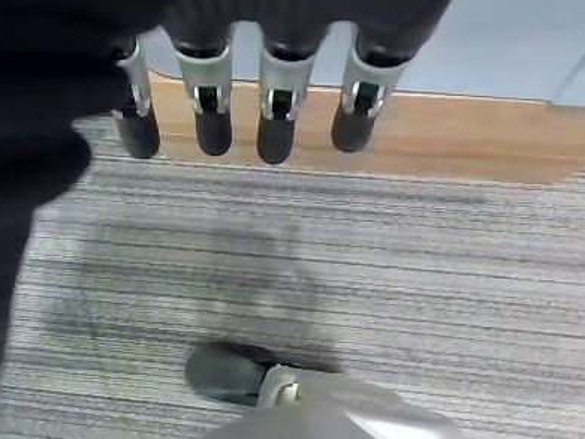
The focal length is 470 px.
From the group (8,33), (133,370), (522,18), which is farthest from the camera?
(133,370)

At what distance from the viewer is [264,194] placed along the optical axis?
0.61 metres

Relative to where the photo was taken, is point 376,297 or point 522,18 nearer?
point 522,18

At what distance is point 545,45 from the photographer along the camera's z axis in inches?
14.63

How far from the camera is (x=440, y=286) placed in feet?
2.00

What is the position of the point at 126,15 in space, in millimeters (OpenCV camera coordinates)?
(-22, -27, 62)

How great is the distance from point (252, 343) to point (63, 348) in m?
0.23

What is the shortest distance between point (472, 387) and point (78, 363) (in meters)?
0.46

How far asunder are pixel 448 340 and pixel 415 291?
0.07m

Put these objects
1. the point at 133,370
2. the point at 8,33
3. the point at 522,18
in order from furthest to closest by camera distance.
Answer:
the point at 133,370 → the point at 522,18 → the point at 8,33

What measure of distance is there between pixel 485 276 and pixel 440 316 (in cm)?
7.5

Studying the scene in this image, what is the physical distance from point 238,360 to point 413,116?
32.4cm

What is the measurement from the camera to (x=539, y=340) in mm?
603

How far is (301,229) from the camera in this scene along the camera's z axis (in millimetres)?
611

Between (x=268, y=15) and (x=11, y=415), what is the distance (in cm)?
58.9

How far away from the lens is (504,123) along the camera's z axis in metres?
0.49

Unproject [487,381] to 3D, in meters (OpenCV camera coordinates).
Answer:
(0.224, 0.189, 0.588)

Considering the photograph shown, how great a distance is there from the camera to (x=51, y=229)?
0.57 m

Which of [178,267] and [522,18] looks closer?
[522,18]

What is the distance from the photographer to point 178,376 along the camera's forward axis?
54.1cm

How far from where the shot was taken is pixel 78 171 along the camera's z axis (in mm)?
62

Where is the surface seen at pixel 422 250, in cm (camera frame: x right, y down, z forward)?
(16.0, 4.0, 61.9)

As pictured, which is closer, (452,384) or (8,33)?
(8,33)
